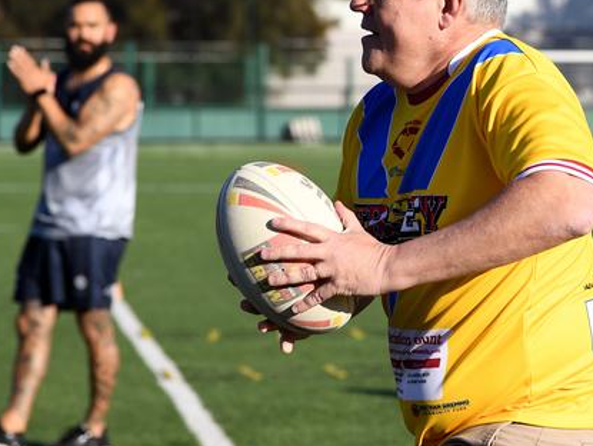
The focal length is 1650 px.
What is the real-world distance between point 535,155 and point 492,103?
25 centimetres

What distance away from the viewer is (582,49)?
51192mm

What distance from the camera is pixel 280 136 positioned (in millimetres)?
44652

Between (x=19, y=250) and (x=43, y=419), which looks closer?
(x=43, y=419)

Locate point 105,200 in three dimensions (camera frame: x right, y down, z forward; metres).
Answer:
(-0.95, -0.11, 8.20)

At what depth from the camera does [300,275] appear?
335 cm

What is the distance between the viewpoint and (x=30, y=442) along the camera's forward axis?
27.5 ft

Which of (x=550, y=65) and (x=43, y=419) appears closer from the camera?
(x=550, y=65)

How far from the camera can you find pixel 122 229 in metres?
8.30

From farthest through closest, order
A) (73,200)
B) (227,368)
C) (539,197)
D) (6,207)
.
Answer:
1. (6,207)
2. (227,368)
3. (73,200)
4. (539,197)

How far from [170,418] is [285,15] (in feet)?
147

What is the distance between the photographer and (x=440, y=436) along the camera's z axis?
12.6 ft

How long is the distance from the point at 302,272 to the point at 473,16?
789 mm

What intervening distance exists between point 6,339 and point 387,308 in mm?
8076

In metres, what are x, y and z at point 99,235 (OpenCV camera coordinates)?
(-0.98, 0.06, 8.18)

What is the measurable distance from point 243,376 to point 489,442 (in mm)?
6482

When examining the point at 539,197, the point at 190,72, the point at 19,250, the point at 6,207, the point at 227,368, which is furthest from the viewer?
the point at 190,72

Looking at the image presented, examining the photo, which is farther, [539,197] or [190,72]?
[190,72]

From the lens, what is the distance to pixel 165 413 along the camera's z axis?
903 centimetres

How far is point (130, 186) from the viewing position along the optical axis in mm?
8344

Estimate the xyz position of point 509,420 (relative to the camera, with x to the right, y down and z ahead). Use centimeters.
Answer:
(48, 44, 369)

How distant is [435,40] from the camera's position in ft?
12.2

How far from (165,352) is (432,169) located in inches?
295
